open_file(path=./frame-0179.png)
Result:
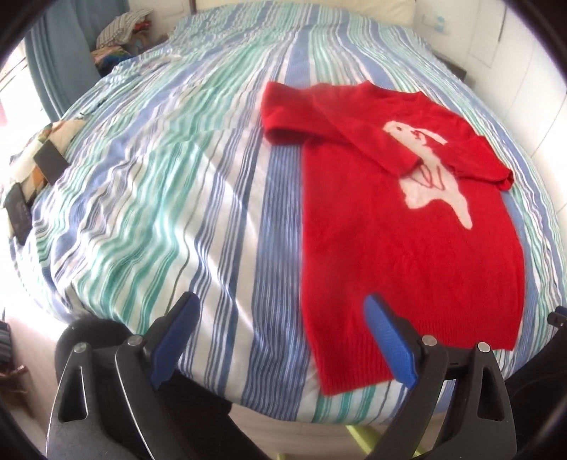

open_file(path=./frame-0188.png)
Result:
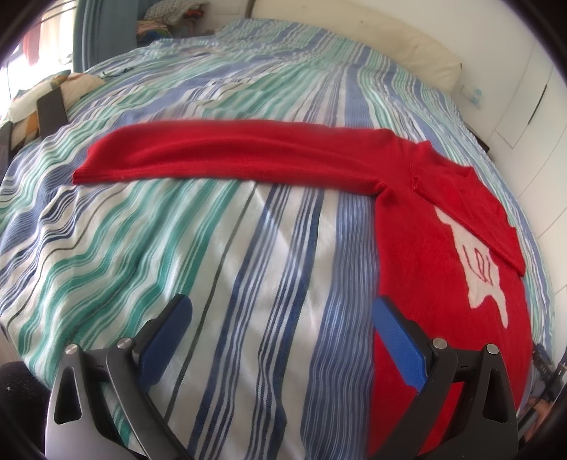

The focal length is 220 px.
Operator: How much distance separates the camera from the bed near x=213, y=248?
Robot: 13.6 centimeters.
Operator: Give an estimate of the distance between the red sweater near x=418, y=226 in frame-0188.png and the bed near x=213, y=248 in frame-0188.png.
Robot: 19.2 centimeters.
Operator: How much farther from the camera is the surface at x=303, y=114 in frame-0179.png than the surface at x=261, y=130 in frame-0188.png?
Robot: 4.5 centimeters.
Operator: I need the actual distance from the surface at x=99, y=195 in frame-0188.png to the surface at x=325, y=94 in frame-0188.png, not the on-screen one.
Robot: 41.6 centimeters.
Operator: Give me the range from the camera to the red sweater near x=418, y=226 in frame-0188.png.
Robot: 19.1 centimeters.
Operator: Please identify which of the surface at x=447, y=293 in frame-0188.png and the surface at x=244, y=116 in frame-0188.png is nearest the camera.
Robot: The surface at x=447, y=293 in frame-0188.png.
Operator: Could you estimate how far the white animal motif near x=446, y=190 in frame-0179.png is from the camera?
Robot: 22.3 centimeters.
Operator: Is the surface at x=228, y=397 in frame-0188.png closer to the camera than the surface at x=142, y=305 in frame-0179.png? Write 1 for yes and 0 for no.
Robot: 1
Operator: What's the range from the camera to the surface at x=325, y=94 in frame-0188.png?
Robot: 36.8 centimeters.
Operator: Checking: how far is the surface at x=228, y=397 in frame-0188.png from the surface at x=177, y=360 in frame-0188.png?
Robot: 3.3 centimeters.
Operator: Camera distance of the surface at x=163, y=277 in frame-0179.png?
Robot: 16.4 centimeters.
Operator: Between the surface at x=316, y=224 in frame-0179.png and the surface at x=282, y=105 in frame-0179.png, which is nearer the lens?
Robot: The surface at x=316, y=224 in frame-0179.png.
